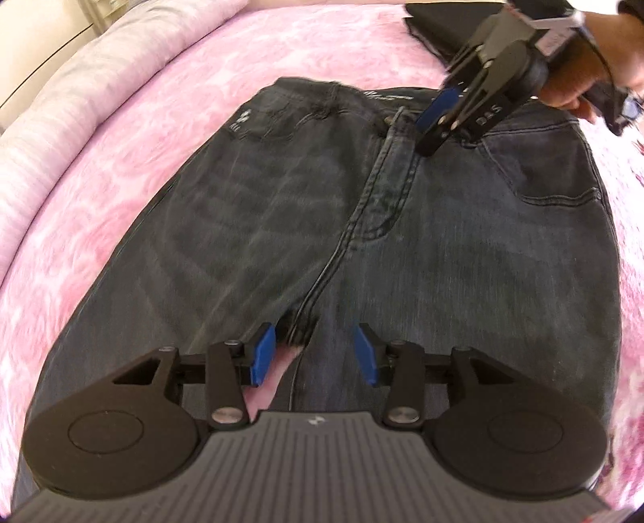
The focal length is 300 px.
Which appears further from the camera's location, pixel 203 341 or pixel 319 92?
pixel 319 92

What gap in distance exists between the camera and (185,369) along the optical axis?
94mm

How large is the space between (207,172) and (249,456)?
308mm

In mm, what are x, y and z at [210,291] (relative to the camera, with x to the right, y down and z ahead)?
(-89, 20, 235)

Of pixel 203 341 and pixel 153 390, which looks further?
pixel 203 341

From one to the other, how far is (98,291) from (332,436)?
32.0cm

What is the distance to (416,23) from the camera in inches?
15.47

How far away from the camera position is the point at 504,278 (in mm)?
181

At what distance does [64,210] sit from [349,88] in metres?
0.484

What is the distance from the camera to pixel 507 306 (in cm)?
17.2

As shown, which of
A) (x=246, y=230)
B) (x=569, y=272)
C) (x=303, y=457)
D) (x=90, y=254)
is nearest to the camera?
(x=303, y=457)

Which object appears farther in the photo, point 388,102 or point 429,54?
point 429,54

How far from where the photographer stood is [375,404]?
0.521ft

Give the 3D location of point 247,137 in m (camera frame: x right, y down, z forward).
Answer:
(-0.081, -0.145, 0.311)

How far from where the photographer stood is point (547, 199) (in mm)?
200

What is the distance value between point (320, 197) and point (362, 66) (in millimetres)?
275

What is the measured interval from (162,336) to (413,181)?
244 mm

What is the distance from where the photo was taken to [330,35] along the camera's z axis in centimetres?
44.6

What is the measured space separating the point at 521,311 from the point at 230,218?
0.816 feet

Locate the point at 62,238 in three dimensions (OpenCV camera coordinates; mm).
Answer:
(-392, -42, 333)

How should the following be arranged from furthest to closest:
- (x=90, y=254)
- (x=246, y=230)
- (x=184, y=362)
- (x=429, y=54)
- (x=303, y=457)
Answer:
(x=429, y=54) > (x=90, y=254) > (x=246, y=230) > (x=184, y=362) > (x=303, y=457)

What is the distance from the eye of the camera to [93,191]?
36.4 centimetres

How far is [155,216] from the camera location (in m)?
0.292
